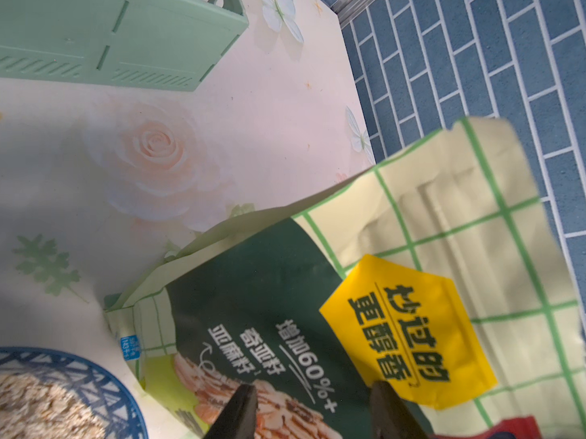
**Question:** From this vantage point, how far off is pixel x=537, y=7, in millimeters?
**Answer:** 398 millimeters

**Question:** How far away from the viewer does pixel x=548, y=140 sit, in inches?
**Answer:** 16 inches

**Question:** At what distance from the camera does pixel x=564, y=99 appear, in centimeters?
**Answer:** 39 centimeters

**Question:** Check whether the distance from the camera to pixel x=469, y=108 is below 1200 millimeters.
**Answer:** Yes

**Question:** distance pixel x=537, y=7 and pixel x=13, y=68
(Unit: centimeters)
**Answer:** 62 centimeters

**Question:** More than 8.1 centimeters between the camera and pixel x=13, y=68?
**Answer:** Yes

